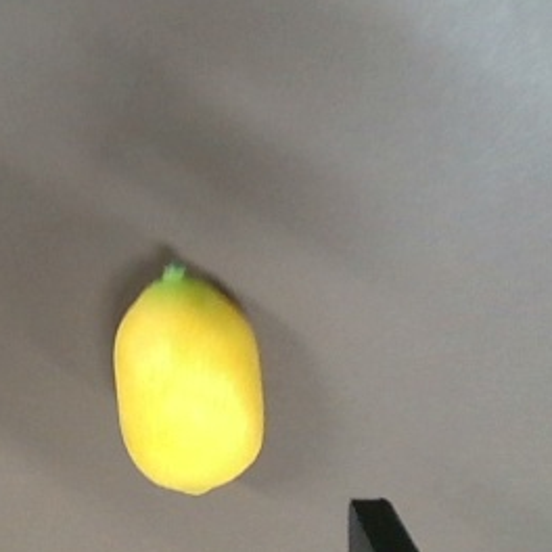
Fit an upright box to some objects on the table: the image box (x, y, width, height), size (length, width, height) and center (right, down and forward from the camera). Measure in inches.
yellow lemon: [113, 263, 150, 233]; [3.0, 2.0, 2.3]; [-1.2, 1.5, 12.8] in

